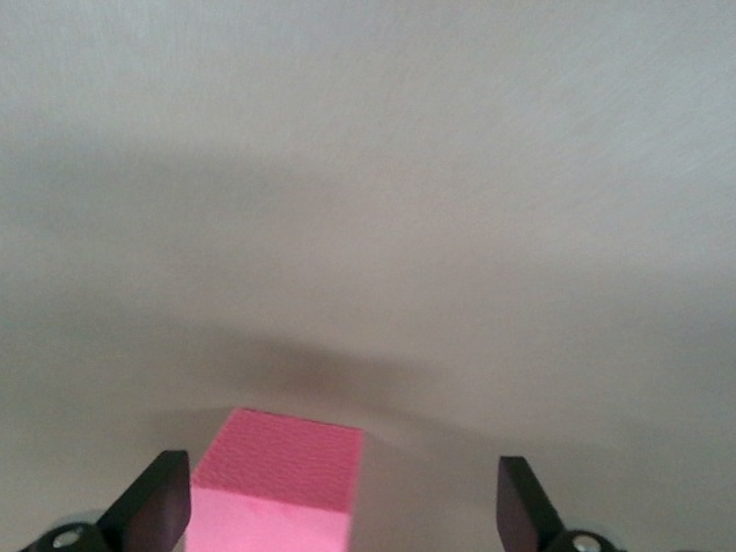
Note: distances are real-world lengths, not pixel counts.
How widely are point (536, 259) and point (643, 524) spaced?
141 mm

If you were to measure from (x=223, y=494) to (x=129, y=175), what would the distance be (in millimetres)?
134

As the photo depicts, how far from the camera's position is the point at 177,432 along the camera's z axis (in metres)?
0.250

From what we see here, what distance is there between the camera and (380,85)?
20.4cm

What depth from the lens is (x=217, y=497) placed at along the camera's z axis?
0.189m

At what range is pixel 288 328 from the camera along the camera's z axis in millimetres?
233

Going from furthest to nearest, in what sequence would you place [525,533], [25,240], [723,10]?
[25,240] → [723,10] → [525,533]

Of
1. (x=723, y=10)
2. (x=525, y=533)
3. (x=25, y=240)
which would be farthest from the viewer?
(x=25, y=240)

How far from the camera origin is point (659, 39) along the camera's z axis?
192mm

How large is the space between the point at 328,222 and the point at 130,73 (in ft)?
0.322

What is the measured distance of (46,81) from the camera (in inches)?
8.44

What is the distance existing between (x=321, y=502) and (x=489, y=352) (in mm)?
93

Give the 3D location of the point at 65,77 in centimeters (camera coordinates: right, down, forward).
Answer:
(-12.2, -8.0, 21.4)

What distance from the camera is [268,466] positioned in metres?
0.209

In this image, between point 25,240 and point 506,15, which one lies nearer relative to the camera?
point 506,15

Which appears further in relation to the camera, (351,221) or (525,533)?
(351,221)

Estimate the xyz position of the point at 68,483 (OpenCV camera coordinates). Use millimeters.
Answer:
(-151, 104, 262)

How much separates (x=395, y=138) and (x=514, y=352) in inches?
4.10

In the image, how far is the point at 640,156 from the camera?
0.203 meters

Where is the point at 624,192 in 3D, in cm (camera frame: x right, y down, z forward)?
(10.2, -3.3, 20.7)

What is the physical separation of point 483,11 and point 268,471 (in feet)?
0.636

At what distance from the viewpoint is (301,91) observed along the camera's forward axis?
20.7 centimetres

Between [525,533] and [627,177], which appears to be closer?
[525,533]
